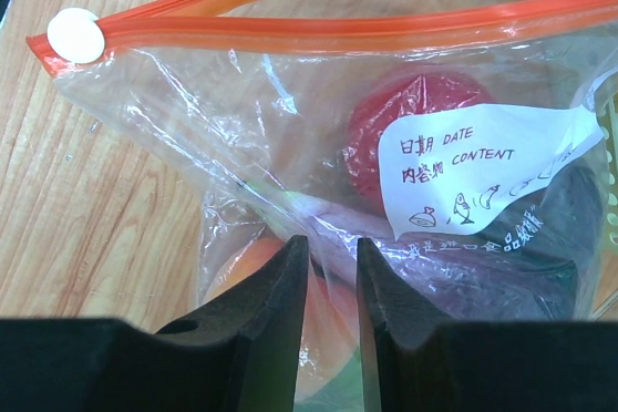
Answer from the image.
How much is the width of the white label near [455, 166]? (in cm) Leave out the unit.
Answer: 4.1
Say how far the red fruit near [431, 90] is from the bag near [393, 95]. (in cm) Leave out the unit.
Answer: 1.4
